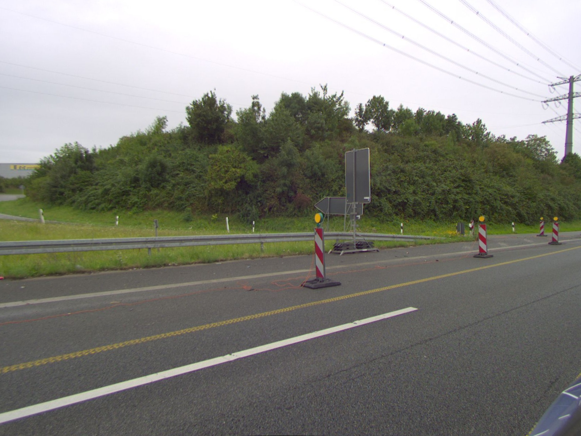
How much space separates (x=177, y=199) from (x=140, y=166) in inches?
245

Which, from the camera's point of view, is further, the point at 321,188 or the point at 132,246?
the point at 321,188

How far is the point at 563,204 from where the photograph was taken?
168 ft

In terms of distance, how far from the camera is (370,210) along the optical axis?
3461 centimetres

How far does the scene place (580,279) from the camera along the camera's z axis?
8.57 metres

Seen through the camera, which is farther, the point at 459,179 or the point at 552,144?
the point at 552,144

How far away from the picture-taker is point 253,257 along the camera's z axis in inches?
469

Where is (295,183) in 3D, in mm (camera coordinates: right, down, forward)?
(475, -3136, 34363)

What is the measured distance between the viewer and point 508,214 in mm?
41176

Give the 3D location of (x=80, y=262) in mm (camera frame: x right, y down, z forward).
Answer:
(-5503, 1110, 9353)

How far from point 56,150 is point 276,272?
53.3 m

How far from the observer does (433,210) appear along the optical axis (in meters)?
36.2

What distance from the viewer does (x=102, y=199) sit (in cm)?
3694

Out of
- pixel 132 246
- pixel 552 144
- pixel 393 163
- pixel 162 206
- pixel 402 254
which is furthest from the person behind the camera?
pixel 552 144

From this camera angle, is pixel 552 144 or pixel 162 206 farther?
pixel 552 144

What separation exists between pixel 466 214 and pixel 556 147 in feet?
159

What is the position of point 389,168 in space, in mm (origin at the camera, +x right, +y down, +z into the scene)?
(10479, -5141, 38573)

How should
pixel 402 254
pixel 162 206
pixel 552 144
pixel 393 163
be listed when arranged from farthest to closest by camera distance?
pixel 552 144, pixel 393 163, pixel 162 206, pixel 402 254

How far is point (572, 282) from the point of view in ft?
26.9

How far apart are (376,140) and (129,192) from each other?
29.8m

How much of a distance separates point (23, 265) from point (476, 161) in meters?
52.0

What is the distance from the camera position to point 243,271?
9.05m

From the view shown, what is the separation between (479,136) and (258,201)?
5170cm
